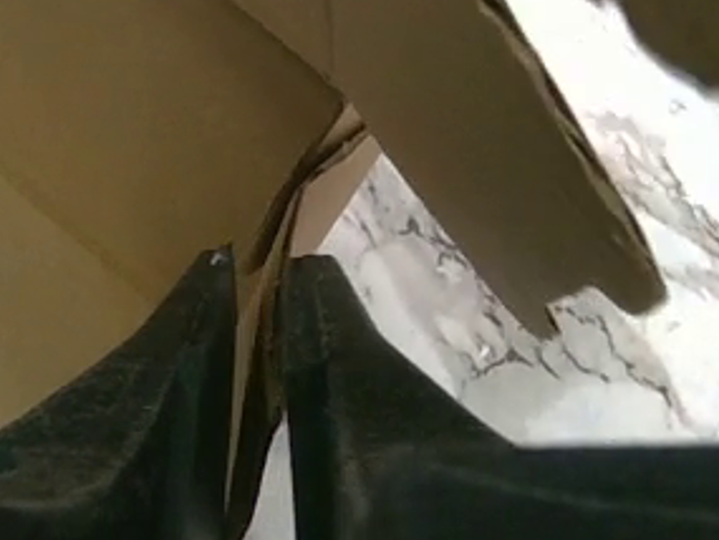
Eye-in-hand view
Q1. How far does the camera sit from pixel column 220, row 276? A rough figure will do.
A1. 13 cm

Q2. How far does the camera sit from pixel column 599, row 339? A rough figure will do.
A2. 26 cm

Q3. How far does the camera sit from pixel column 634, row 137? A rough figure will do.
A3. 28 cm

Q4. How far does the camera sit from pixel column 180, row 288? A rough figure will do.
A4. 13 cm

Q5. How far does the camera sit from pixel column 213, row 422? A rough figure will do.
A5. 11 cm

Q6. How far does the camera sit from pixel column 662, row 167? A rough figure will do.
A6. 28 cm

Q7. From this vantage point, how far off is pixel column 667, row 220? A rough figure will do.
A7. 28 cm

